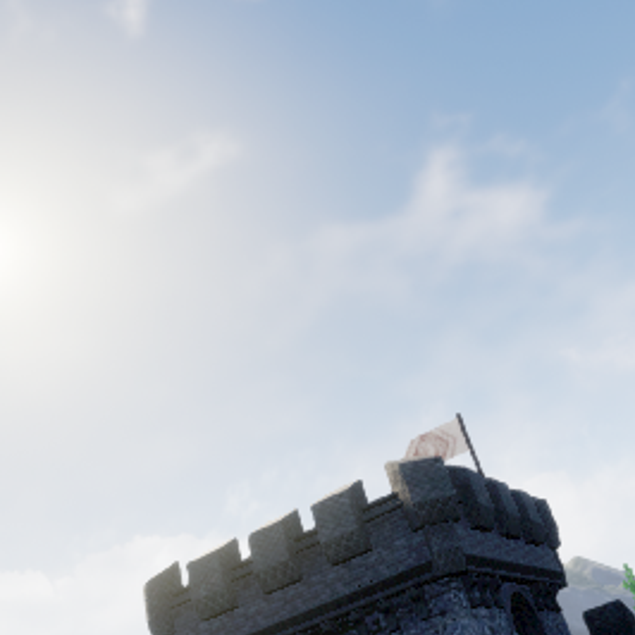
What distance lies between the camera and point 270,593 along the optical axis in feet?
79.3

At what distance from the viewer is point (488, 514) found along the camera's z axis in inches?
965

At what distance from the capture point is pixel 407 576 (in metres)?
22.2

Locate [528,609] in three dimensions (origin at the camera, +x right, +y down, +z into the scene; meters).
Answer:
(6.93, 9.66, 26.48)

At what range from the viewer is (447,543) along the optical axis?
21959 millimetres

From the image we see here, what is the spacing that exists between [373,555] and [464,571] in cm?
261

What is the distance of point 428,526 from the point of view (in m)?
22.1

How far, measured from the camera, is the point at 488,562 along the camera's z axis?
2375 cm

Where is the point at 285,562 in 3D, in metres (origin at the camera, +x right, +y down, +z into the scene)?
(-1.06, 7.37, 23.75)

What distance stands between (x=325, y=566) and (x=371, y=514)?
214cm

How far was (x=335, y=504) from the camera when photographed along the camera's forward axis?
23393mm

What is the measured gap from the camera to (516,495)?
2852 centimetres

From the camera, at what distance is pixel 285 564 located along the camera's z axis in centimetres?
2376

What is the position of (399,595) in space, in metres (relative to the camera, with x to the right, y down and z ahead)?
(2.28, 7.90, 22.58)

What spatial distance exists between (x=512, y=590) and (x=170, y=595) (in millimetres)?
11226

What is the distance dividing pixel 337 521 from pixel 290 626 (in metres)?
3.58
